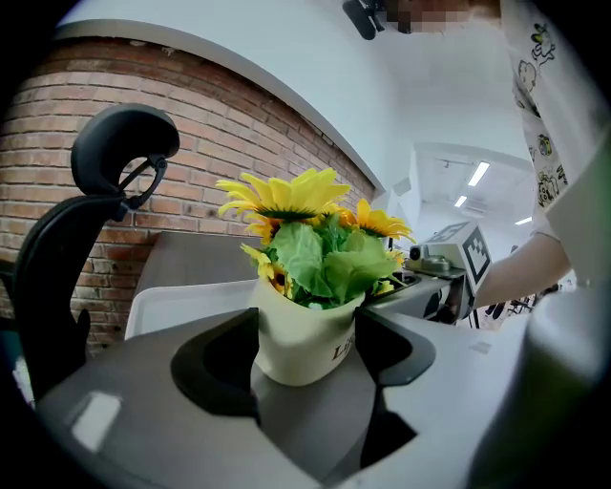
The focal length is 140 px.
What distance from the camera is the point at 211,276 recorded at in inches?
9.96

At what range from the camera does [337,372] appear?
109mm

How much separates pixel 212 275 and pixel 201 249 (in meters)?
0.155

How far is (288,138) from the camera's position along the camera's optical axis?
63.0 centimetres

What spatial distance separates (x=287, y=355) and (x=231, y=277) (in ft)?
0.800

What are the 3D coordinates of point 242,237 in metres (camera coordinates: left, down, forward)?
(0.288, -0.018, 0.603)

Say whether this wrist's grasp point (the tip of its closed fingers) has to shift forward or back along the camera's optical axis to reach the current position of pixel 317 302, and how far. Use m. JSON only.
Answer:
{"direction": "back", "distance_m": 0.027}

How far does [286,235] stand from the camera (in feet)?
0.282

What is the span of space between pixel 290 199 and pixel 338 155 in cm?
104.7

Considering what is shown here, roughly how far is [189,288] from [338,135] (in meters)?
0.919

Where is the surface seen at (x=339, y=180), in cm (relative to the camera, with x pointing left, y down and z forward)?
(-23.5, -44.5, 100.1)

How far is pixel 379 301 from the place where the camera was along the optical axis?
0.102m

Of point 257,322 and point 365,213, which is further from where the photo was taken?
point 365,213

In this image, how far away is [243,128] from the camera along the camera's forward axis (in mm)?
473

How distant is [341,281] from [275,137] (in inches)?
28.86

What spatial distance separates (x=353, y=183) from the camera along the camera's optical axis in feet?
3.751

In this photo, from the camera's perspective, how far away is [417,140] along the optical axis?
1163 millimetres

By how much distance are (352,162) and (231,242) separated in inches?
41.97

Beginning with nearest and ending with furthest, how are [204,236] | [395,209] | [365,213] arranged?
1. [365,213]
2. [204,236]
3. [395,209]

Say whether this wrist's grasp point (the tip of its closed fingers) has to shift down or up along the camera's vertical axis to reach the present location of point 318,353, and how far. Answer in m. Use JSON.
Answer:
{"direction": "down", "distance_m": 0.026}

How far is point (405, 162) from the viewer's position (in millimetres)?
1258

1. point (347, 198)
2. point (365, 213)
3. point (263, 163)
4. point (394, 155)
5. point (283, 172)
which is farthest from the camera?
point (394, 155)

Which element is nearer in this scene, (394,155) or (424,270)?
(424,270)

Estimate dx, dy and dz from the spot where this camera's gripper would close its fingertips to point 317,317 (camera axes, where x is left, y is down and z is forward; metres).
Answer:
(0.002, -0.008, -0.030)

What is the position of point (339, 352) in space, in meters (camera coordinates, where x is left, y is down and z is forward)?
(-0.029, 0.101, 0.109)

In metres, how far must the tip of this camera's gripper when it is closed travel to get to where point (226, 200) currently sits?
0.577
